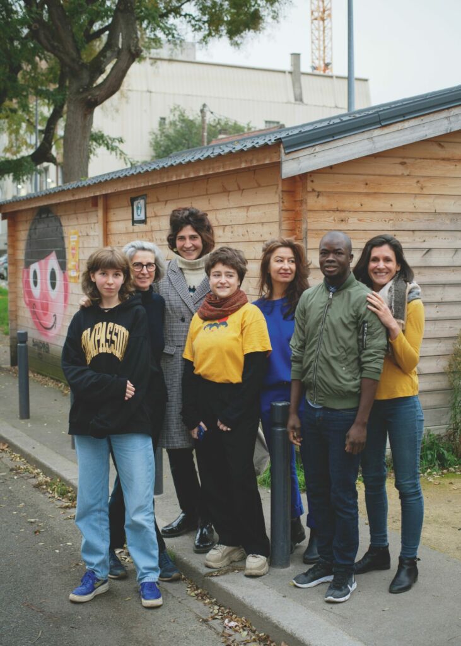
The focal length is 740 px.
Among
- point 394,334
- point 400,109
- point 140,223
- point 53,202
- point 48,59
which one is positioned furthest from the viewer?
point 48,59

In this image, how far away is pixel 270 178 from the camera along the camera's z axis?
6527mm

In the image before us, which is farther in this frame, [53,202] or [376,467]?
[53,202]

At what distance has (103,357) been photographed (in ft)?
13.3

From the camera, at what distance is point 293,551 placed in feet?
15.4

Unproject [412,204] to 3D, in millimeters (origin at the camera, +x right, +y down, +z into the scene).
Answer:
(1684, -1102, 6863)

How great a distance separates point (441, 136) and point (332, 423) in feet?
13.5

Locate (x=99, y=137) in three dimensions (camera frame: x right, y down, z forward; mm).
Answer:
(-3984, -5649, 22594)

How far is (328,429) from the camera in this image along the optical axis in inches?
154

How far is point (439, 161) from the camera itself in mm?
6984

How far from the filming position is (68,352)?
4.13m

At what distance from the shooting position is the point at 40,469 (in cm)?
716

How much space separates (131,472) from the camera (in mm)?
4156

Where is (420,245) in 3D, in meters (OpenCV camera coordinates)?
(1.78, -0.73, 6.95)

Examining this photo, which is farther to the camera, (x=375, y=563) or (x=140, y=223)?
(x=140, y=223)

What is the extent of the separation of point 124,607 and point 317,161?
3672mm

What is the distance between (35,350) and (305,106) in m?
44.4

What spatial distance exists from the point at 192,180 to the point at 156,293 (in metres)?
3.54

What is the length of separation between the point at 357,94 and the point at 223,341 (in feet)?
183

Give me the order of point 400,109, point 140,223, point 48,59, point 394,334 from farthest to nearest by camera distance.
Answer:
point 48,59 → point 140,223 → point 400,109 → point 394,334

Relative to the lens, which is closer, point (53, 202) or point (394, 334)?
point (394, 334)

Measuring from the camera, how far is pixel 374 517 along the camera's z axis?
170 inches

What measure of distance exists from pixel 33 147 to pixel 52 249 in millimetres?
16523
